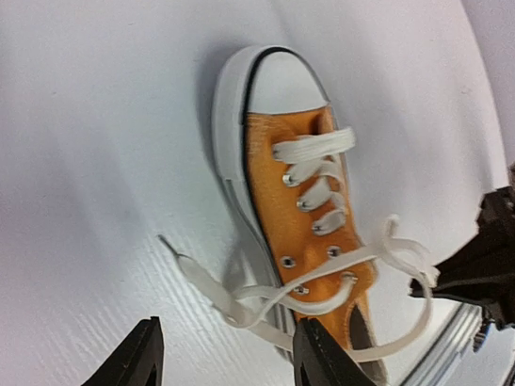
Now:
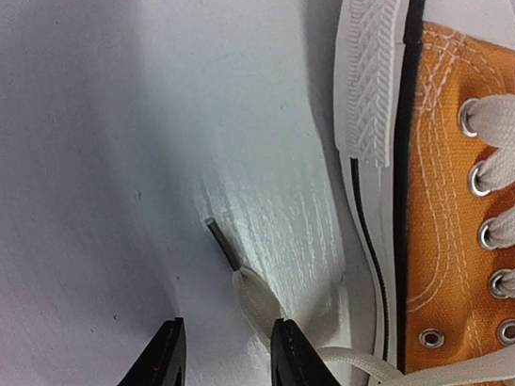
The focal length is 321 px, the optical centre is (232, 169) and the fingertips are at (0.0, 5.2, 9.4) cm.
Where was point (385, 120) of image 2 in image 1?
[237, 160]
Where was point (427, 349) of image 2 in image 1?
[288, 269]
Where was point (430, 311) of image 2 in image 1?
[282, 248]
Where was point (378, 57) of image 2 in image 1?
[231, 132]
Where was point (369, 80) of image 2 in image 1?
[228, 143]
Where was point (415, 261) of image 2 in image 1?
[266, 223]
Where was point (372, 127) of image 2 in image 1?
[232, 164]
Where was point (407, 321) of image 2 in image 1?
[275, 258]
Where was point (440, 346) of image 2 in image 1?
[294, 266]
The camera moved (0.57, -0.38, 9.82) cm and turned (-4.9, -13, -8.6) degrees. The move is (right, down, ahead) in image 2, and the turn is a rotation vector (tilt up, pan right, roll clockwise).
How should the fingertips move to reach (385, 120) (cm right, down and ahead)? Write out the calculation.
Same point in image 1: (237, 160)
Lens distortion: too large to triangulate
Depth ≈ 7.5 cm
Right of the camera ≈ 3.9 cm
Down from the camera ≈ -1.2 cm
From the fingertips = (right, down, depth) - fingertips = (3.9, -1.2, 7.5) - (0.0, 5.2, 9.4) = (3.9, -6.4, -1.9) cm
Between the fingers? no
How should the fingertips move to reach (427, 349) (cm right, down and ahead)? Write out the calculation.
Same point in image 1: (288, 269)
Lens distortion: too large to triangulate
Depth ≈ 7.7 cm
Right of the camera ≈ 6.1 cm
Down from the camera ≈ 5.7 cm
From the fingertips = (right, down, depth) - fingertips = (6.1, 5.7, 7.7) - (0.0, 5.2, 9.4) = (6.1, 0.5, -1.7) cm
Between the fingers? no
